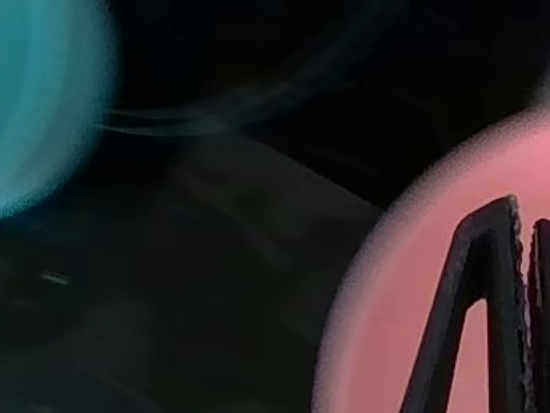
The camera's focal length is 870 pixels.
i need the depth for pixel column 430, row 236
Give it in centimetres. 26.3 cm
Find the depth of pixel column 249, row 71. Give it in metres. 0.302 m
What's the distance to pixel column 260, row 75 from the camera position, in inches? 11.9 in
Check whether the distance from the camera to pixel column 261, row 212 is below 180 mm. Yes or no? no
